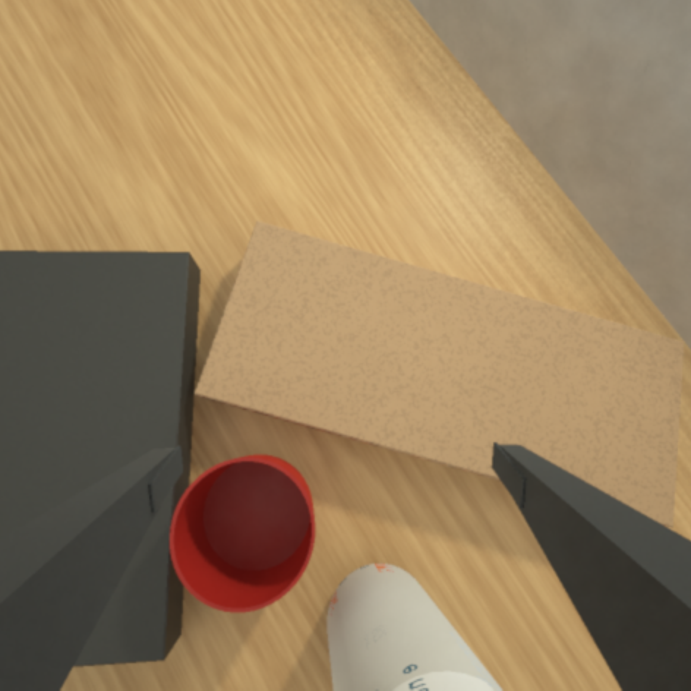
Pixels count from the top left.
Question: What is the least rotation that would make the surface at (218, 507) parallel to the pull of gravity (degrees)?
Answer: 90

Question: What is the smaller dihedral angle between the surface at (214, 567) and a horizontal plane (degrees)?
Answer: 90

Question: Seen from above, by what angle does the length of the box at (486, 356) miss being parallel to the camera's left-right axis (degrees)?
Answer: 15

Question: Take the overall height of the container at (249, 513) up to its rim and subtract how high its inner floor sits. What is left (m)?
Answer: 0.049

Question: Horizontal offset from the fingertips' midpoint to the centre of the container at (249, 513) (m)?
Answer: 0.046

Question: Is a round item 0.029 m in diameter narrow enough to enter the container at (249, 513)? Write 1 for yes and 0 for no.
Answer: 1

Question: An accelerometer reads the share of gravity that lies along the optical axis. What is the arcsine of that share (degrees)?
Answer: 76

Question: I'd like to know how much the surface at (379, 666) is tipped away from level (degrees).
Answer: 90

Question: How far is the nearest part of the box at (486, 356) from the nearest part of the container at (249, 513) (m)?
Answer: 0.019

